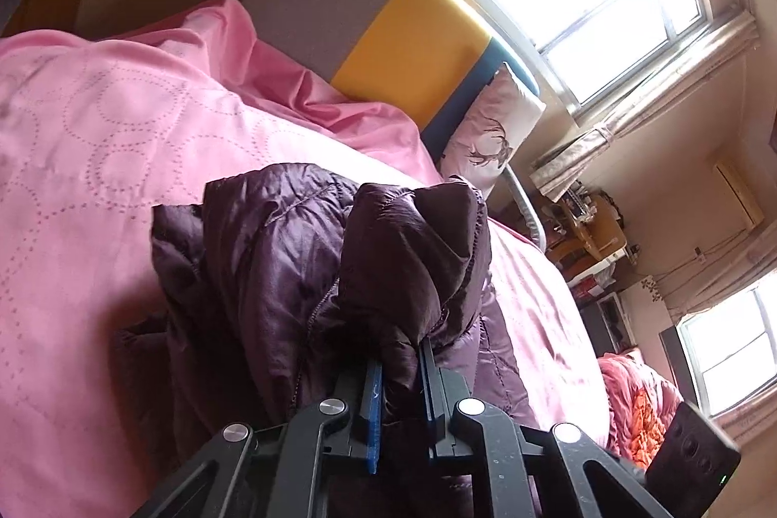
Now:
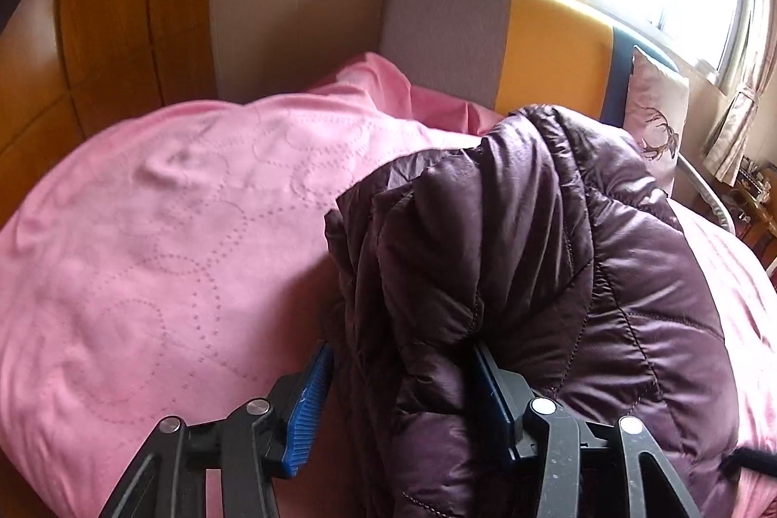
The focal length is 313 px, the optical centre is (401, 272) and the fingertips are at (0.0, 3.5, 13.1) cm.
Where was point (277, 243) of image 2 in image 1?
[67, 254]
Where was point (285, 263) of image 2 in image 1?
[74, 283]
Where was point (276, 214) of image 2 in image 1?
[67, 213]
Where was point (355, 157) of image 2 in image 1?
[157, 141]
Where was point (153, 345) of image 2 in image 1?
out of view
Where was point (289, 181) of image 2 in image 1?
[87, 166]
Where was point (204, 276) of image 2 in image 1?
[4, 293]
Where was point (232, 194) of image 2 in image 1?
[32, 177]
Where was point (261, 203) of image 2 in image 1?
[56, 195]
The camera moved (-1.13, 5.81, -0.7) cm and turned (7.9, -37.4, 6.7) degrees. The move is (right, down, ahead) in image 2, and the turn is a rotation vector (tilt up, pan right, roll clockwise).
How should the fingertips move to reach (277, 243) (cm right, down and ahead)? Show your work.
In image 1: (67, 254)
Lens distortion: too large to triangulate
Depth ≈ 24.3 cm
Right of the camera ≈ -10.2 cm
Down from the camera ≈ -2.4 cm
From the fingertips = (right, down, depth) − fingertips = (-10.2, -2.4, 24.3) − (0.0, 3.5, 13.1) = (-10.2, -5.9, 11.2) cm
Between the fingers? no
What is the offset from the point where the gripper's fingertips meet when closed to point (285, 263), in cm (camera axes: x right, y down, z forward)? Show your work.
In image 1: (74, 283)
Lens distortion: too large to triangulate
Depth ≈ 23.1 cm
Right of the camera ≈ -9.0 cm
Down from the camera ≈ -0.8 cm
From the fingertips = (right, down, depth) − fingertips = (-9.0, -0.8, 23.1) − (0.0, 3.5, 13.1) = (-9.0, -4.3, 10.0) cm
Between the fingers? no
